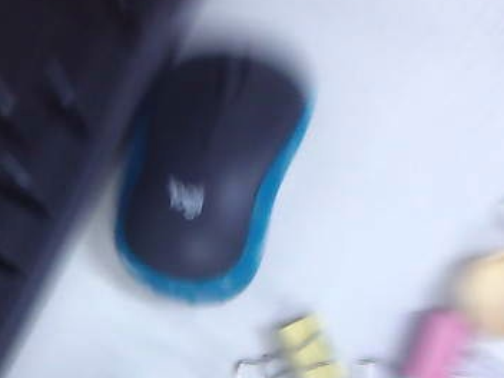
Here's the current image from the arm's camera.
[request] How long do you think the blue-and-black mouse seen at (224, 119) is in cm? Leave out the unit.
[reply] 8.9
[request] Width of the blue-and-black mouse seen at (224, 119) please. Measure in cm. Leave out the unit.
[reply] 5.2
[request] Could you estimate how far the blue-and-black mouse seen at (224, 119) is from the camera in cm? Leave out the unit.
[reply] 21.8
